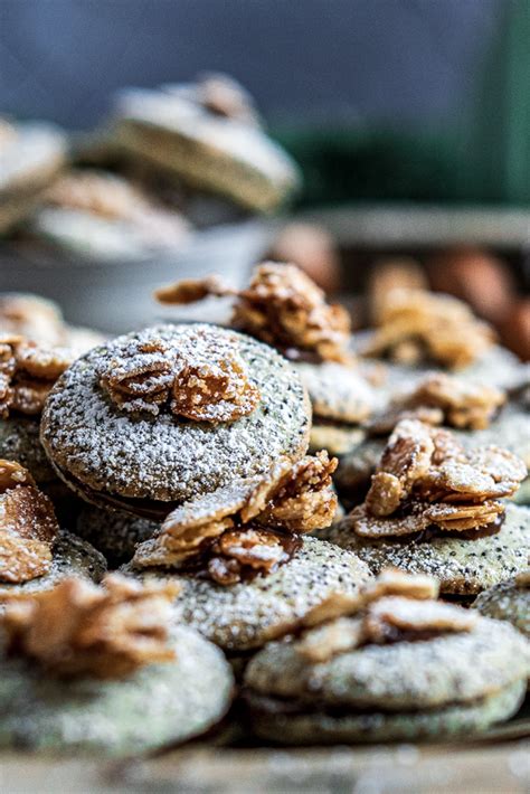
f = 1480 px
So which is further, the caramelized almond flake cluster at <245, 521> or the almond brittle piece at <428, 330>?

the almond brittle piece

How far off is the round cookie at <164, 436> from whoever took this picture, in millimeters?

Approximately 260 mm.

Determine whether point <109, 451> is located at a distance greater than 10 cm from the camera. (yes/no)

yes

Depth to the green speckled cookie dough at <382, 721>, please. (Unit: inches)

8.5 in, roughly.

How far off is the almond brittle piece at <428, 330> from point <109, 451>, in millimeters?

Approximately 135 mm.

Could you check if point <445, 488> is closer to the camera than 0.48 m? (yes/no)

yes

